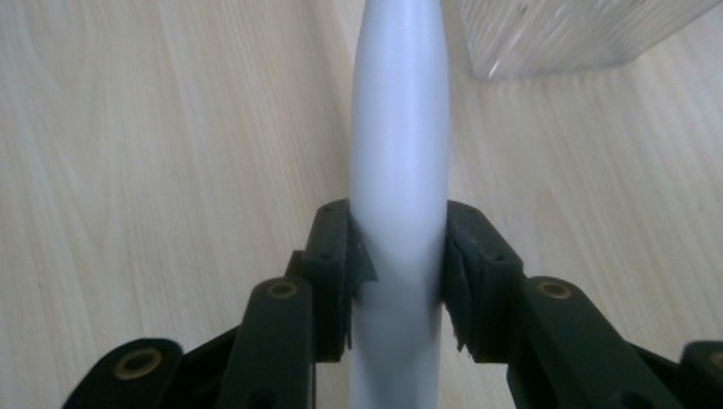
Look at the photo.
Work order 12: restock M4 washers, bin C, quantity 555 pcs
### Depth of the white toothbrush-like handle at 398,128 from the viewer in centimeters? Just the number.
8.3

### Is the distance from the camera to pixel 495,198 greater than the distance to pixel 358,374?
yep

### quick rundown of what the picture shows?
Black gripper fingers are holding a smooth white rod-like object over a pale wood-look surface, with part of a clear ribbed container at the top right.

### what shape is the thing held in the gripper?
It's a long, smooth, rounded rod that tapers toward the far end.

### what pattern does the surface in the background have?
Light wood grain

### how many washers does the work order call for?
The work order calls for 555 pcs.

